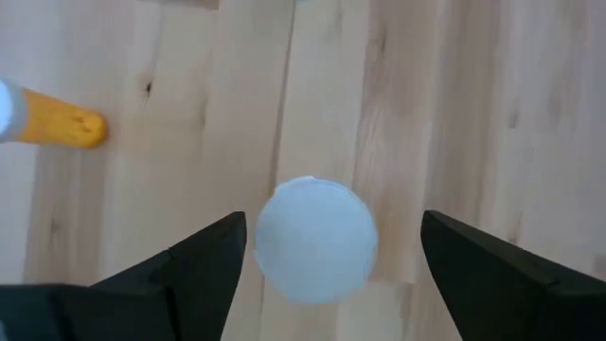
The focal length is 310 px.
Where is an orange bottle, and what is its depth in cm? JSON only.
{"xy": [52, 125], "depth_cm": 13.3}
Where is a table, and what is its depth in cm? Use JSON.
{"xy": [454, 113], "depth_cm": 18.1}
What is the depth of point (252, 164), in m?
0.175
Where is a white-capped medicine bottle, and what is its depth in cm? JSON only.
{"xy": [315, 240], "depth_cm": 11.0}
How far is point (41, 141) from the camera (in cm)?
13.6
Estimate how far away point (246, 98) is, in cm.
17.5
